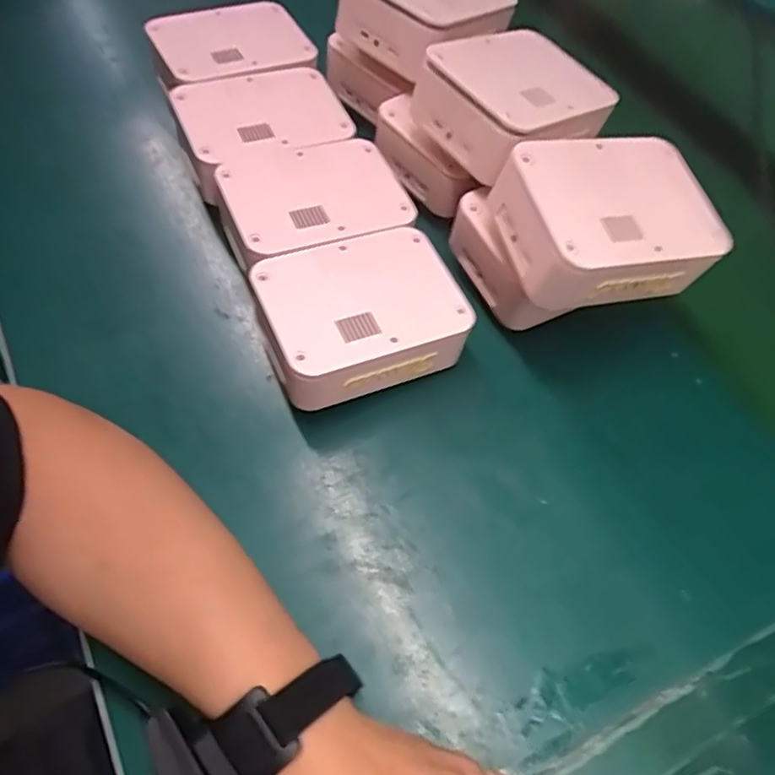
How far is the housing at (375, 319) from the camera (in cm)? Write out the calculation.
Endpoints: (269, 353), (463, 293)
Real size ≈ 13.6 cm
Size in the image = √((463 - 269)² + (353 - 293)²) = 203 px
Focal length ≈ 620 px
Distance from the camera = focal length · real size / size in the image = 620 · 13.6 / 203 = 41.5 cm
